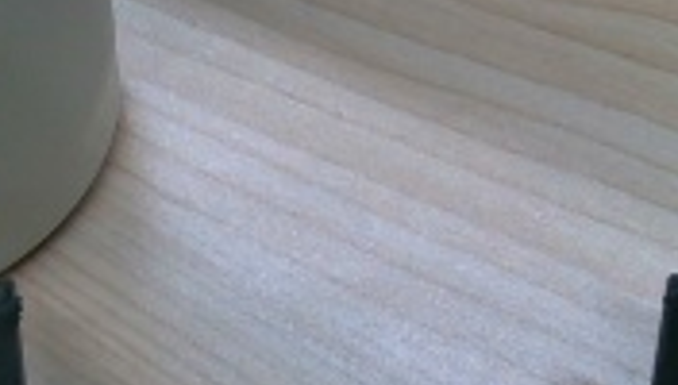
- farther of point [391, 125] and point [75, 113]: point [391, 125]
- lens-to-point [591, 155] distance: 5.1 in
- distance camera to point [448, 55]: 5.4 in
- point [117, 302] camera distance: 4.3 in
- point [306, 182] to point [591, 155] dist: 1.7 in
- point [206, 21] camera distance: 5.4 in
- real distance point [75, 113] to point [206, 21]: 1.6 in
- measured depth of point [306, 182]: 4.8 in
